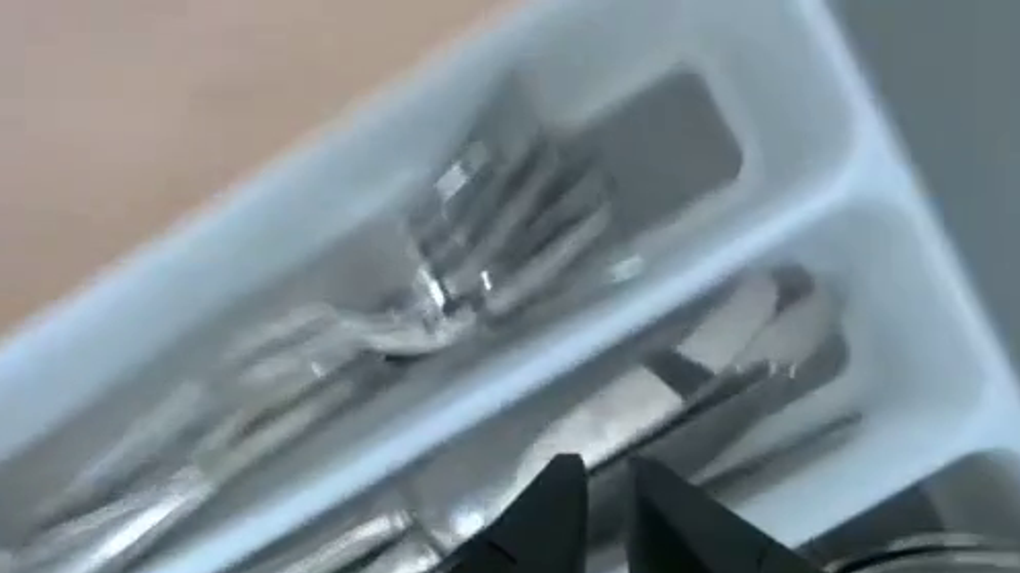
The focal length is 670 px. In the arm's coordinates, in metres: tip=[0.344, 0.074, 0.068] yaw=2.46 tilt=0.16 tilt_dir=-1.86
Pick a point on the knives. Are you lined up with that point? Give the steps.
Knives: pixel (653, 419)
Spot straight below the gripper: (604, 388)
Gap right in the picture ~ 0.013 m
Gap up in the picture ~ -0.008 m
Picture right, in the arm's axes = (cos(yaw), sin(yaw)) = (cos(2.46), sin(2.46)) = (-0.777, 0.630)
Picture up, in the arm's axes = (-sin(yaw), cos(yaw)) = (-0.630, -0.777)
Move = gap right * picture right + gap up * picture up = 0.013 * (-0.777, 0.630) + (-0.008) * (-0.630, -0.777) = (-0.005, 0.014) m
New position = tip + move = (0.344, 0.074) + (-0.005, 0.014) = (0.339, 0.088) m
Distance to move = sqrt((-0.005)**2 + 0.014**2) = 0.015 m
Lined up (within 0.02 m)? 0.015 < 0.02, so yes
